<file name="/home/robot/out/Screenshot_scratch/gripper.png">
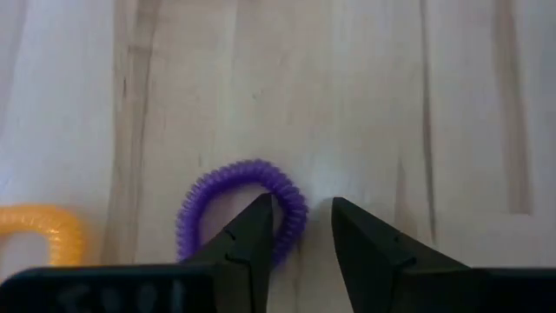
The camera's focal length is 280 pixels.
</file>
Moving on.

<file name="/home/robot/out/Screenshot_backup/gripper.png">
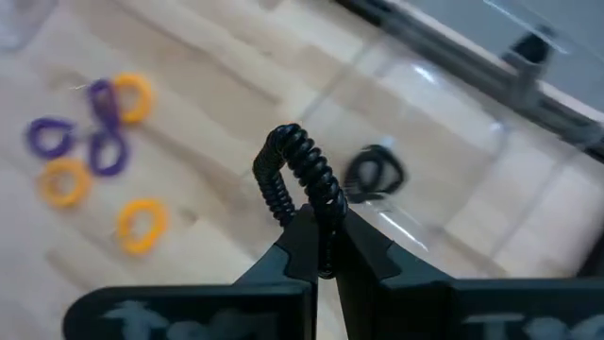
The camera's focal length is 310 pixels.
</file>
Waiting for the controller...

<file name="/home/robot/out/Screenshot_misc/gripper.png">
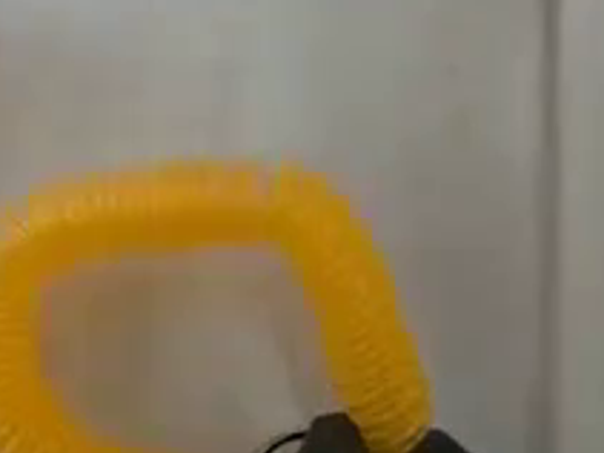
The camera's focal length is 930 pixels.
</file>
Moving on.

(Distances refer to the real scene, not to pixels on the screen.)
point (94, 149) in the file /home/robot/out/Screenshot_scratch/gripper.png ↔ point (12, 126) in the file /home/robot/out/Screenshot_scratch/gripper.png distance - 0.034 metres.
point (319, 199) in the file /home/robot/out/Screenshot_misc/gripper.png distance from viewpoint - 0.109 metres.
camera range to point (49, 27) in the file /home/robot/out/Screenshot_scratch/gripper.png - 0.120 metres.
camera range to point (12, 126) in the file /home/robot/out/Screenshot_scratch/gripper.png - 0.112 metres.
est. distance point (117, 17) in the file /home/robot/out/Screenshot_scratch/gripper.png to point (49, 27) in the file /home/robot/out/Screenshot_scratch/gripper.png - 0.028 metres.
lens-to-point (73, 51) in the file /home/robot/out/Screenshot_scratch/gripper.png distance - 0.119 metres.
